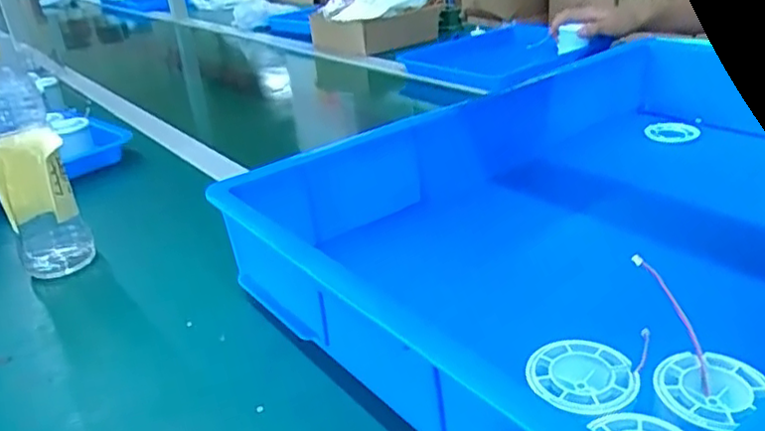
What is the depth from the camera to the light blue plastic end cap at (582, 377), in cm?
33.2
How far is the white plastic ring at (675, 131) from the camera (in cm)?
72.3
